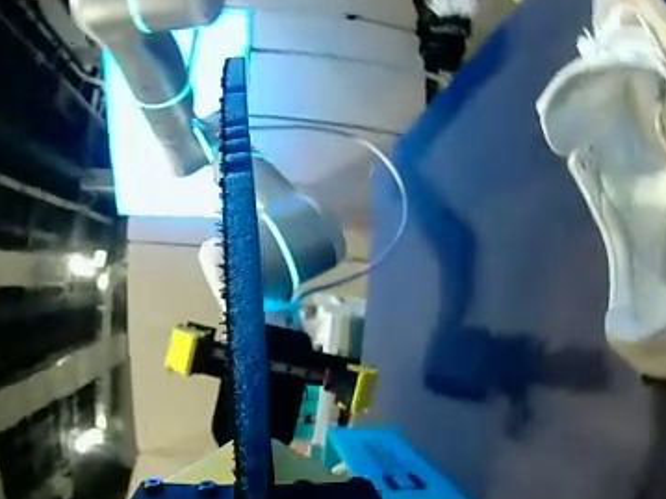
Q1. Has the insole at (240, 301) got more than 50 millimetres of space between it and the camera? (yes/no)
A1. yes

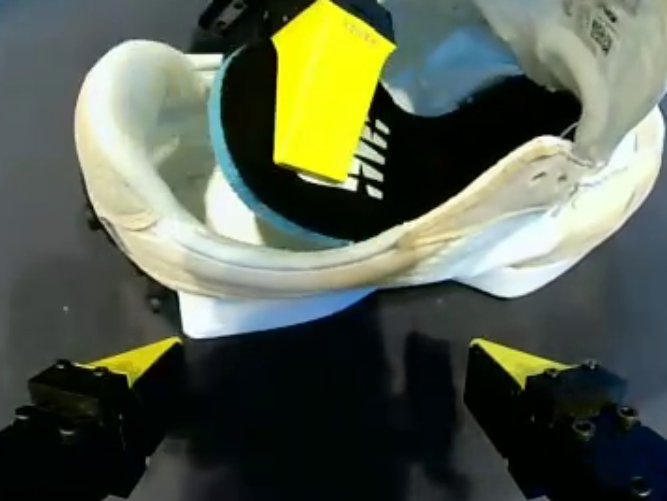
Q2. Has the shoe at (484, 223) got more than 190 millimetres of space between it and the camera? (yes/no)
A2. no

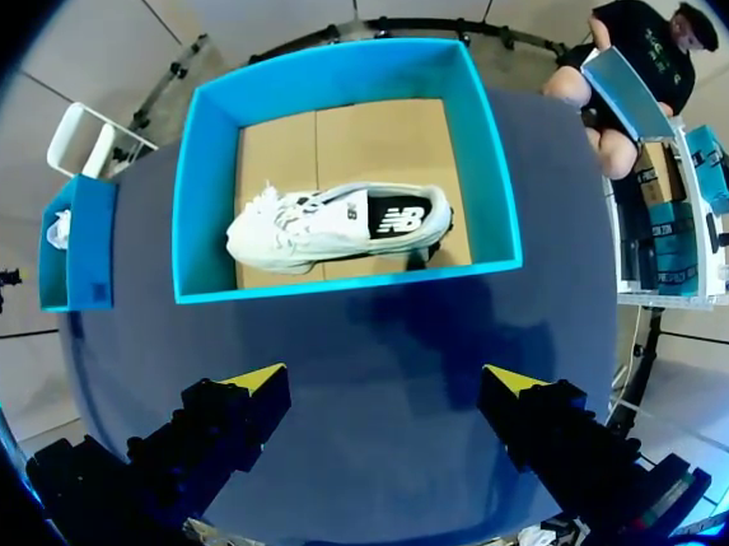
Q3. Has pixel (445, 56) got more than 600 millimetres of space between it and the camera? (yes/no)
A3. no

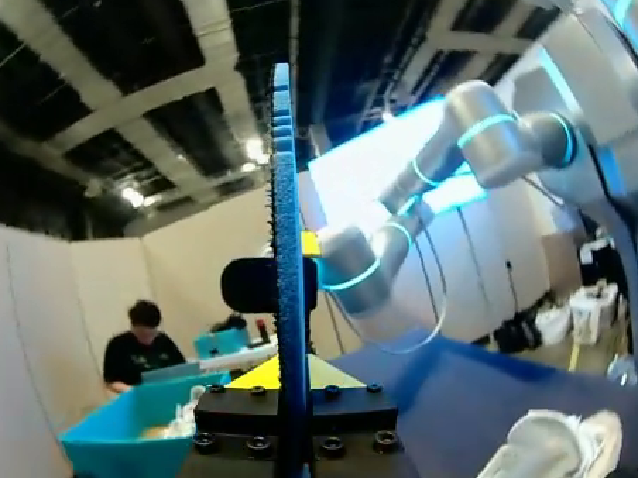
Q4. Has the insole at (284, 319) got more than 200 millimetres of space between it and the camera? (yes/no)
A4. no

